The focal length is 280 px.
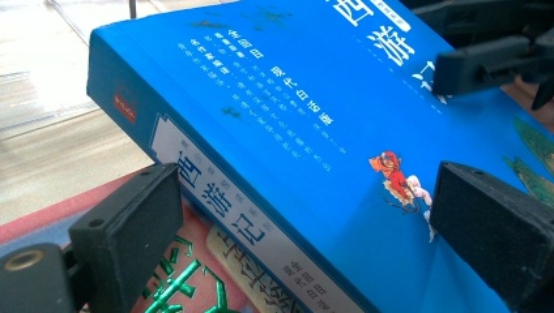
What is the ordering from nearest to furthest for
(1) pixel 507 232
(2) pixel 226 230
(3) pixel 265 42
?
(1) pixel 507 232, (2) pixel 226 230, (3) pixel 265 42

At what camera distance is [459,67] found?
133 millimetres

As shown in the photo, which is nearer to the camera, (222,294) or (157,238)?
(157,238)

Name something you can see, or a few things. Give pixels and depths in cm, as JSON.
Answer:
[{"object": "blue book", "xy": [294, 131], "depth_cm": 8.7}, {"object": "red book", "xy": [197, 274], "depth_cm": 10.2}]

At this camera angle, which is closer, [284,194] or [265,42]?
[284,194]

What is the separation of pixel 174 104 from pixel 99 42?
0.036 m

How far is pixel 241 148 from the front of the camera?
0.077m

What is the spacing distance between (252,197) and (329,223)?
22 millimetres

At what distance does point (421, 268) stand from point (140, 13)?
0.942ft

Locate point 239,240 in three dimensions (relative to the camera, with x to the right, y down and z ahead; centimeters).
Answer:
(-1.1, 2.5, 8.3)

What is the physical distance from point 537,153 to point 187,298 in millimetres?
192

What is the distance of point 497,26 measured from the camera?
0.180 metres

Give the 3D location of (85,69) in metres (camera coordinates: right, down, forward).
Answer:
(-0.133, -0.060, 0.196)

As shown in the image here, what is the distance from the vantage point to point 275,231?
74 mm

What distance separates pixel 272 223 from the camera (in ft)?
0.241

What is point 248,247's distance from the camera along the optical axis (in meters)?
0.082

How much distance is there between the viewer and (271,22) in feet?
0.374

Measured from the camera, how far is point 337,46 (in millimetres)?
127
